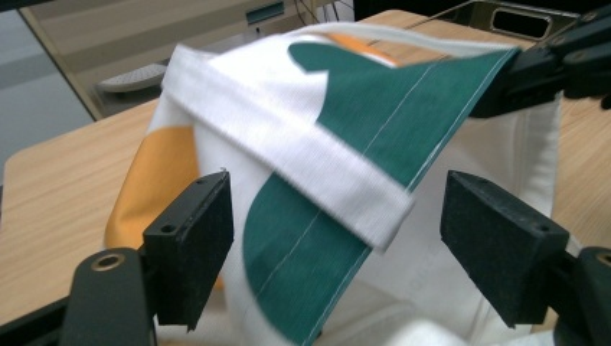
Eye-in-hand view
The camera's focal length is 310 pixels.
- Judging from the image, how far is the surface at <479, 87> from the surface at <484, 38> in mm? Answer in JSON.
- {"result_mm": 550}
- how about the surface at <304, 302>, is it farther than 50 millimetres from the camera
Answer in JSON.
- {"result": true}
- Tell me which of the surface at <479, 87> and the surface at <45, 81> sits nearer to the lens. Answer in JSON.
- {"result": "surface at <479, 87>"}
- Does the surface at <575, 175> appear deeper in the image than the surface at <252, 28>? Answer in JSON.
- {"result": false}
- Who's farther from the camera here, the surface at <260, 126> or the surface at <484, 38>? Answer in JSON.
- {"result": "surface at <484, 38>"}
